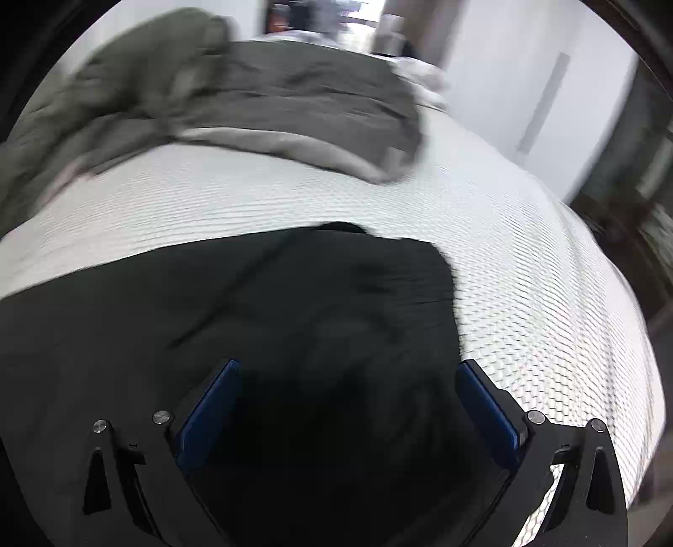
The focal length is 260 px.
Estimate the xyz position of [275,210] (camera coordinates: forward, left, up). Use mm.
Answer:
(253, 73, 81)

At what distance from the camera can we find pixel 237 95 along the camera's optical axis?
0.361 metres

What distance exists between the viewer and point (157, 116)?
32.9 centimetres

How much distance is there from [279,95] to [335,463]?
0.524m

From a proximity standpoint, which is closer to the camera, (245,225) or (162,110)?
(245,225)

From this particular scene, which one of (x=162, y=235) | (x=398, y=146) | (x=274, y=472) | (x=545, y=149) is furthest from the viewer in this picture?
(x=545, y=149)

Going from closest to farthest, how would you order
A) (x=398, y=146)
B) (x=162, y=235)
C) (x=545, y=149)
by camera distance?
1. (x=162, y=235)
2. (x=398, y=146)
3. (x=545, y=149)

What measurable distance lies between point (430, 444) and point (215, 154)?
0.432 m

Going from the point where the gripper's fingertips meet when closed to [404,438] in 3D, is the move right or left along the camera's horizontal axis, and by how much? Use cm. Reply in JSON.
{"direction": "right", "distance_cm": 3.1}

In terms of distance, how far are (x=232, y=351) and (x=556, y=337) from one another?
0.287m

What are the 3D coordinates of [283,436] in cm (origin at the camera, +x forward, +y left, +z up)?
(11.6, 3.2, -7.8)

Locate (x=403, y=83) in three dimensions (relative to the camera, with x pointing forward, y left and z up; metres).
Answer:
(0.585, -0.177, 0.628)

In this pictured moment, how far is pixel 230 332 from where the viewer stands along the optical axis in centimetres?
14.2

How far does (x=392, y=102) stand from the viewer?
402 mm

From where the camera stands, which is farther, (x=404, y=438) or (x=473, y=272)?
(x=473, y=272)

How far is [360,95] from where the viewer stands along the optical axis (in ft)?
1.294

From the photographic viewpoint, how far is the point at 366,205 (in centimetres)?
27.8

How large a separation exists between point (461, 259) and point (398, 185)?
14.0cm

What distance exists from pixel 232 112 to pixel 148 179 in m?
0.197

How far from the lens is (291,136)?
1.087ft

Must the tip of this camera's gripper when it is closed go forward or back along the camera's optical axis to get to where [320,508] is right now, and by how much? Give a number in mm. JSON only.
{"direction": "back", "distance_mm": 38}

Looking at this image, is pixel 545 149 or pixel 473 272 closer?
pixel 473 272

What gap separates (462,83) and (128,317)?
7.228 ft

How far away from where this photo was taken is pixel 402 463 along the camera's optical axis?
0.111 m

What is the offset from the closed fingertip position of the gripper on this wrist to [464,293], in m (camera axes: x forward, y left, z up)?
(0.086, -0.106, 0.032)

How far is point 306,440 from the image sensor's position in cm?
11.7

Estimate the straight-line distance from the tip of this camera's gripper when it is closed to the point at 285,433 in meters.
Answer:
0.053
